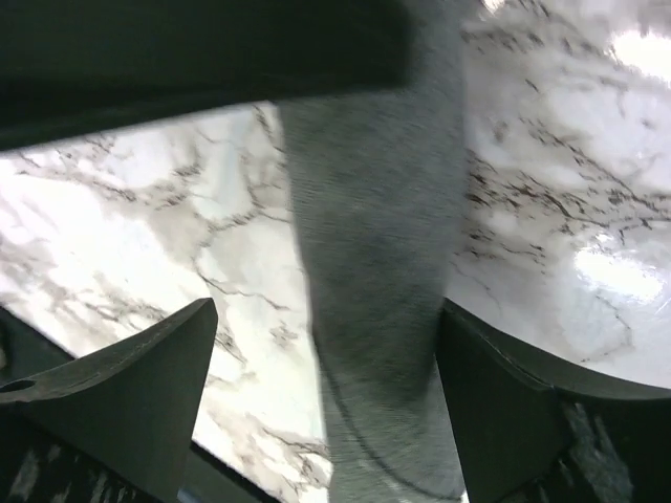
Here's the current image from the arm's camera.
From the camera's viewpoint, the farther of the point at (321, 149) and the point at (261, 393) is the point at (261, 393).
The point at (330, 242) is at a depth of 5.0 inches.
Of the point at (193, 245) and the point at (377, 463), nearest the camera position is the point at (377, 463).
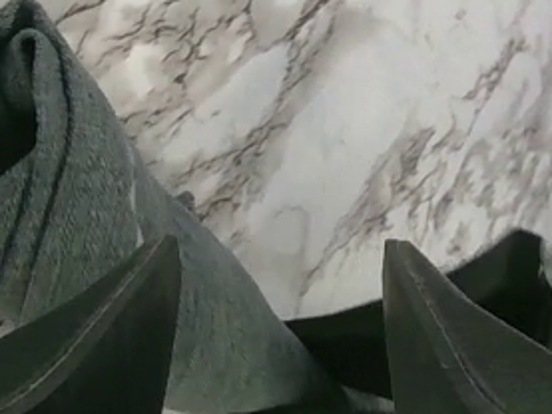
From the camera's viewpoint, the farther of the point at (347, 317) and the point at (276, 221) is the point at (276, 221).
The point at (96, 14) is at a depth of 8.8 inches.
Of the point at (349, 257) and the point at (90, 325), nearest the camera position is the point at (90, 325).
